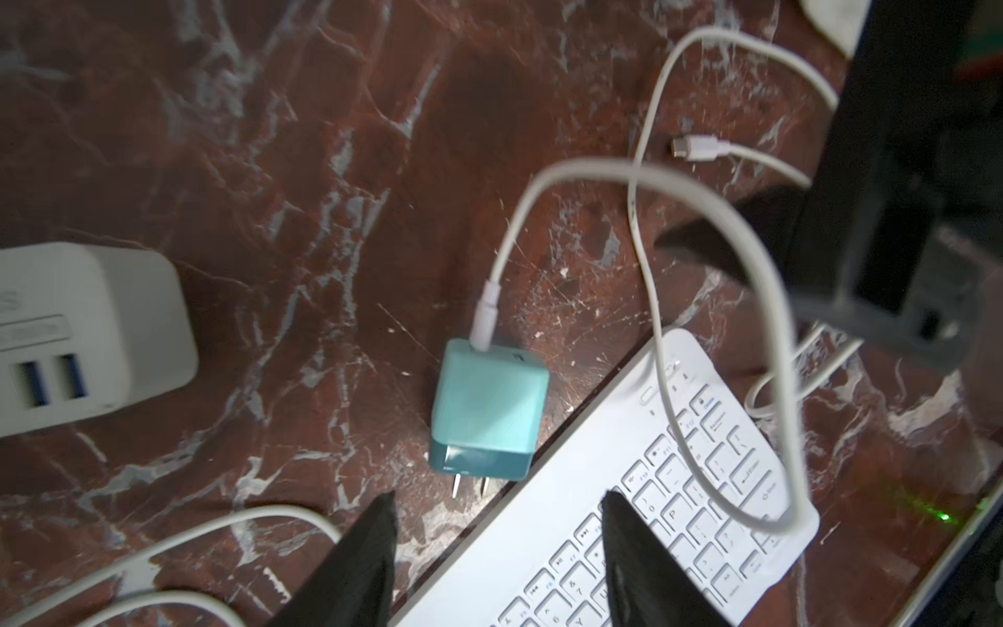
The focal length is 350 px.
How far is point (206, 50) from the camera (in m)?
0.130
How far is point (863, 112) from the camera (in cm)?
6.2
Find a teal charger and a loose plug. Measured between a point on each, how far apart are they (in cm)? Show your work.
Teal charger: at (488, 407), depth ≈ 13.3 cm
Loose plug: at (700, 148), depth ≈ 16.9 cm
Difference in the image plane ≈ 14.7 cm
Depth difference = 16.9 - 13.3 = 3.6 cm
Straight-line distance = √(difference in the image plane² + depth difference²) = √(14.7² + 3.6²) = 15.1 cm
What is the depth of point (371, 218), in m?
0.146
